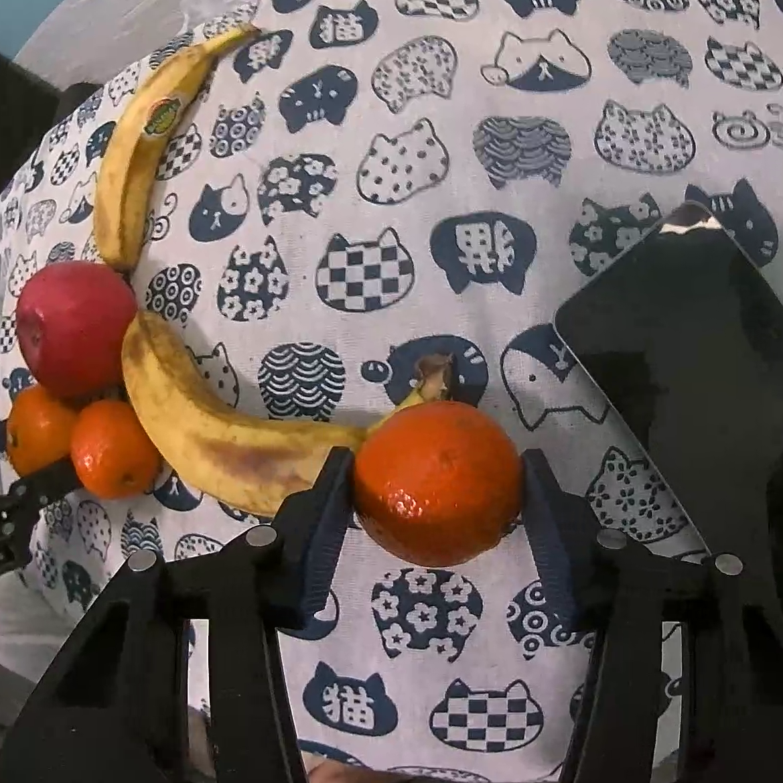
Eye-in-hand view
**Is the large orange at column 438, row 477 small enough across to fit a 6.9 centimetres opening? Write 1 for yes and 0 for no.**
1

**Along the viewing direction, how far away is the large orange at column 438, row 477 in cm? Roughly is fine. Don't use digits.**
ten centimetres

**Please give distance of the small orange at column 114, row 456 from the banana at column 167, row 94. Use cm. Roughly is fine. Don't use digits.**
nineteen centimetres

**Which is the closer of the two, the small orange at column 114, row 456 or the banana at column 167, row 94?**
the small orange

